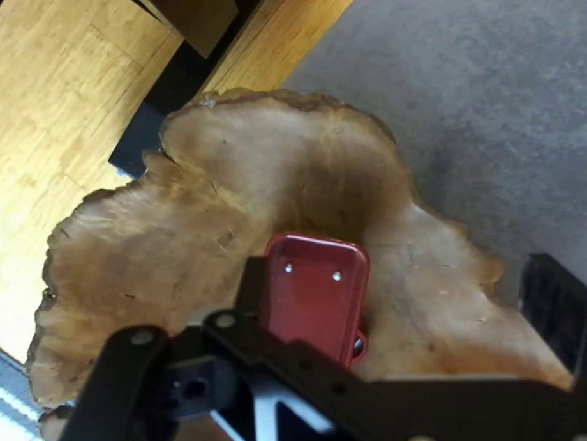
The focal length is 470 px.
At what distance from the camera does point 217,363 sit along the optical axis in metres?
0.11

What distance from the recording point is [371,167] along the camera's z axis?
23.1cm

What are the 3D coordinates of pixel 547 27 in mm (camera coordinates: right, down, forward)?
(141, -107, 257)

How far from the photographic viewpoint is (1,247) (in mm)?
1113

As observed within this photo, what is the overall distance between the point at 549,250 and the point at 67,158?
1.05 m

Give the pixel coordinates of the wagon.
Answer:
(314, 295)

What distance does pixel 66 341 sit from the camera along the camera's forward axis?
0.24 metres

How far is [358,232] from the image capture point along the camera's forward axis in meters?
0.25

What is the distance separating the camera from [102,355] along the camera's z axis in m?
0.10

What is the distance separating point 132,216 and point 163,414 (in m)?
0.14

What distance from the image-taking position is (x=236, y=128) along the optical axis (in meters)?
0.23

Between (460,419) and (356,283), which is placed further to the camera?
(356,283)

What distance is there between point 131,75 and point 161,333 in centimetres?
104.4

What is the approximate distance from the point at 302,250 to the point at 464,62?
141 millimetres

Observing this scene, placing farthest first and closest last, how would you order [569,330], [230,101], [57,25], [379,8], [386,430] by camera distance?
[57,25], [379,8], [230,101], [569,330], [386,430]

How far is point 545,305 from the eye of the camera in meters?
0.14

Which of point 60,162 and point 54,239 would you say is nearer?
point 54,239

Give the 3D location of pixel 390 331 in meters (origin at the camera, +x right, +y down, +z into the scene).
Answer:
(0.056, 0.064, 0.268)
